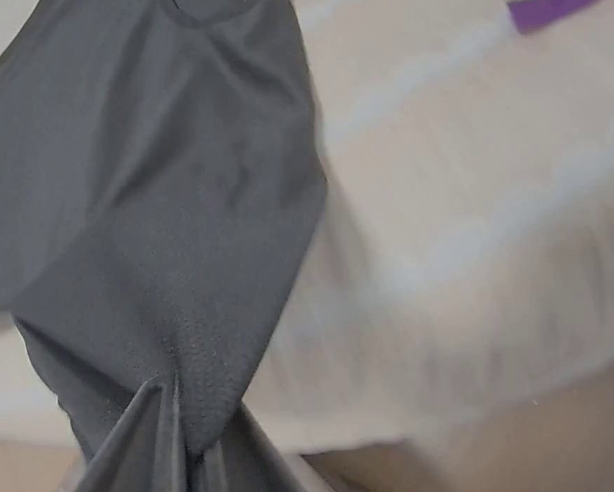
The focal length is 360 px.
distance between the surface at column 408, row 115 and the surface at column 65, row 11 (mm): 416
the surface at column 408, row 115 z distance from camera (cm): 16.2
